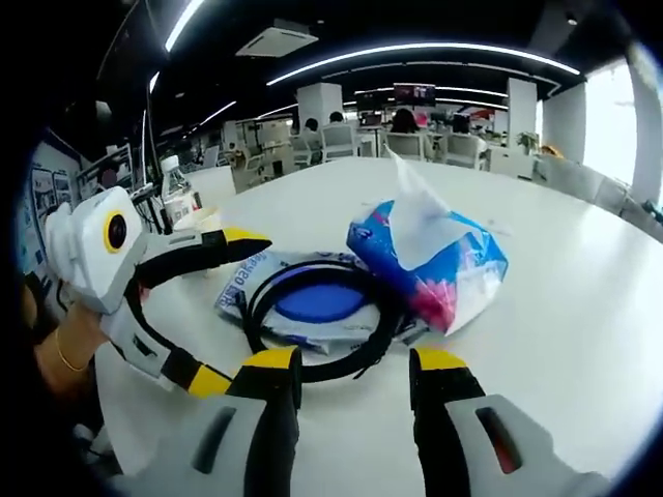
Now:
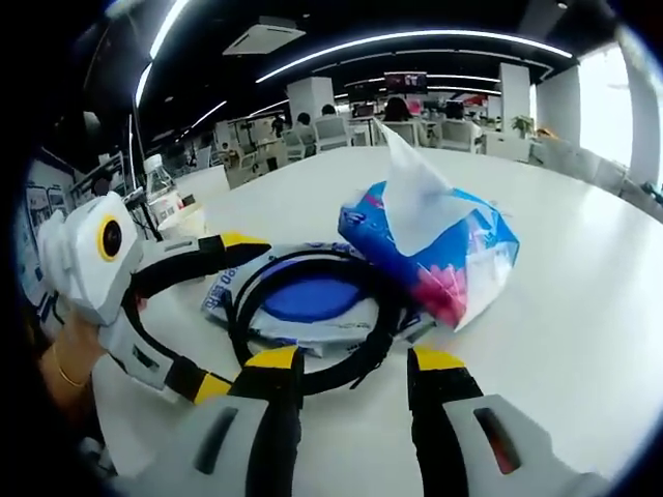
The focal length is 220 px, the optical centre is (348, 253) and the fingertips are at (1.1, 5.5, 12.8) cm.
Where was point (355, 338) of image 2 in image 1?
[358, 338]
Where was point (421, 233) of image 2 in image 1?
[420, 250]
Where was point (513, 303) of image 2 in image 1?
[503, 313]
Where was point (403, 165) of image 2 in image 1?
[408, 190]
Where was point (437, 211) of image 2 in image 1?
[437, 231]
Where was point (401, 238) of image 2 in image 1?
[403, 254]
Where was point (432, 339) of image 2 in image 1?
[427, 341]
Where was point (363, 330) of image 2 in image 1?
[365, 332]
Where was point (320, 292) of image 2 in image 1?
[328, 297]
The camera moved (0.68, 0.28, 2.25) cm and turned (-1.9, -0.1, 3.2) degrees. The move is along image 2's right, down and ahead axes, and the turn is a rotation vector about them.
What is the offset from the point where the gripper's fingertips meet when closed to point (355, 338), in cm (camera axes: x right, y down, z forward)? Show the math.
Match in image 1: (358, 338)
Lens distortion: small
With the camera's turn undone = (358, 338) rotated by (1.9, 0.1, -3.2) degrees = (363, 329)
Disparity in y = 329 - 338 = -9 px, too small to triangulate
Depth: about 13.7 cm
Right of the camera: about 0.5 cm
Down from the camera: about 5.6 cm
From the fingertips = (right, down, depth) - fingertips = (0.5, 5.6, 13.7) - (1.1, 5.5, 12.8) = (-0.6, 0.1, 0.9) cm
Between the fingers? maybe
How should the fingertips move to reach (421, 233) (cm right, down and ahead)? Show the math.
Match in image 1: (420, 250)
Lens distortion: small
With the camera's turn undone = (420, 250) rotated by (1.9, 0.1, -3.2) degrees = (420, 239)
Disparity in y = 239 - 233 = 6 px, too small to triangulate
Depth: about 14.0 cm
Right of the camera: about 4.8 cm
Down from the camera: about -1.3 cm
From the fingertips = (right, down, depth) - fingertips = (4.8, -1.3, 14.0) - (1.1, 5.5, 12.8) = (3.7, -6.8, 1.2) cm
Between the fingers? no
